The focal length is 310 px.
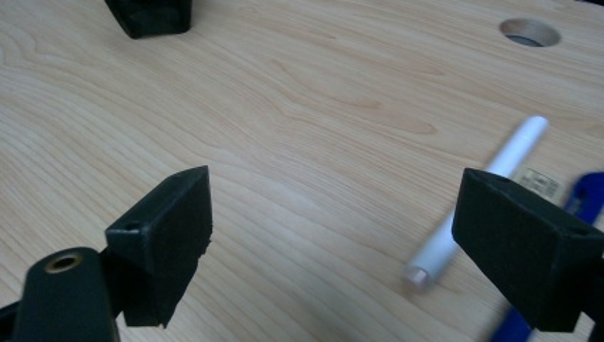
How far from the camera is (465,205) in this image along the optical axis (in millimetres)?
88

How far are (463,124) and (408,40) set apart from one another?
0.350ft

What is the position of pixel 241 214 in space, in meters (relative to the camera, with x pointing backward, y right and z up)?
(-0.171, -0.033, -0.024)

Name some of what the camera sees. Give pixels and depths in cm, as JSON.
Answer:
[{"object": "blue pen", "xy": [580, 195], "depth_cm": 16.5}, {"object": "white pen", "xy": [516, 150], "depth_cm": 18.1}]

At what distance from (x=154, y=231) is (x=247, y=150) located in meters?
0.138

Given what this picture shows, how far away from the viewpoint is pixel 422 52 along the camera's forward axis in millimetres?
261

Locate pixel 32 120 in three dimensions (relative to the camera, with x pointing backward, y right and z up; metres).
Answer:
(-0.222, -0.195, 0.036)

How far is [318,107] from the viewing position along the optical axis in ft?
0.730

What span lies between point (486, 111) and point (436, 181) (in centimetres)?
7.7

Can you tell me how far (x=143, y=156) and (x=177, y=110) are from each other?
4.4cm

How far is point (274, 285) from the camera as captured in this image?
0.484 feet

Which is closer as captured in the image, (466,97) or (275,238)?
(275,238)

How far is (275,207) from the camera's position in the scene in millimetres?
174

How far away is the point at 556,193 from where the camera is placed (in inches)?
6.85

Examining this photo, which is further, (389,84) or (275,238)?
(389,84)

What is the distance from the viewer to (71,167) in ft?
0.638

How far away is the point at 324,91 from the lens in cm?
23.3

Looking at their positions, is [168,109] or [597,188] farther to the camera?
[168,109]
